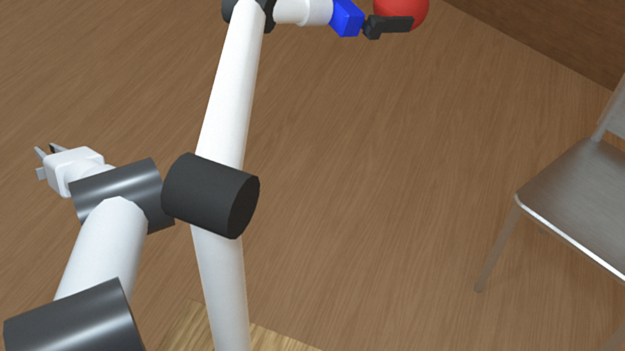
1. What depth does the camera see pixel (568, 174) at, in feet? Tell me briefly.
Around 5.0 feet.
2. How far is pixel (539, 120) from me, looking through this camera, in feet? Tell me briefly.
Estimated at 7.9 feet.
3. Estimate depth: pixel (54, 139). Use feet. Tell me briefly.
Approximately 7.2 feet.
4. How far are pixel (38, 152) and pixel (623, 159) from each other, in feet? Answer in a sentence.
It comes to 5.0 feet.
